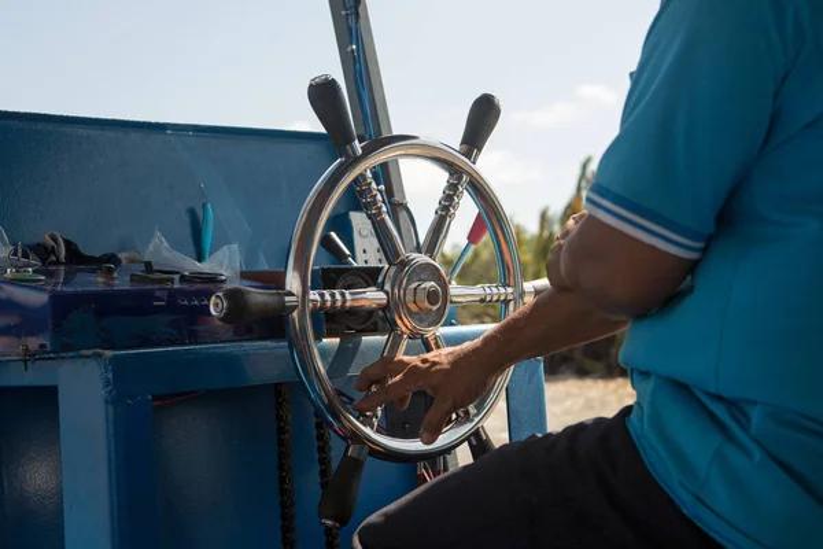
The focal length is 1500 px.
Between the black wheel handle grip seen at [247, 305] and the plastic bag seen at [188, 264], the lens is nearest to the black wheel handle grip.
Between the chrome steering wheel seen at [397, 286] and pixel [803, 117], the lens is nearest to pixel [803, 117].
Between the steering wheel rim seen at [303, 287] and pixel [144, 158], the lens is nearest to the steering wheel rim seen at [303, 287].
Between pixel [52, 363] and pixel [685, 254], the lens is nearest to pixel [685, 254].
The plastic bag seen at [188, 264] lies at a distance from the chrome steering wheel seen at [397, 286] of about 0.50 m.
